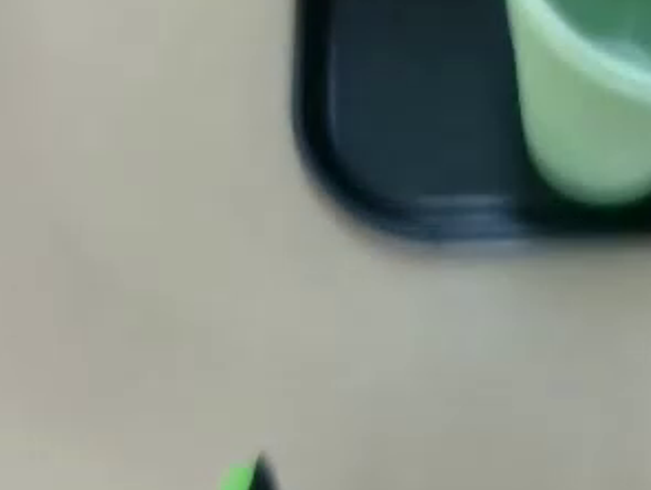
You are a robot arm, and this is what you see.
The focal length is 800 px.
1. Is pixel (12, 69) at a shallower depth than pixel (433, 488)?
no
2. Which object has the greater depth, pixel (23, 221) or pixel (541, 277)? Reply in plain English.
Pixel (23, 221) is farther.
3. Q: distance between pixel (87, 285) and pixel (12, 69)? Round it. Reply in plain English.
My estimate is 11 cm.
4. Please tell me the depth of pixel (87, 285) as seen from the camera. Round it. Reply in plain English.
It's about 35 cm away.
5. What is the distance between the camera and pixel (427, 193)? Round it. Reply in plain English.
It's 32 cm away.
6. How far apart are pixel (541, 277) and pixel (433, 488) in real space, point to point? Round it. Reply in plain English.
They're about 9 cm apart.
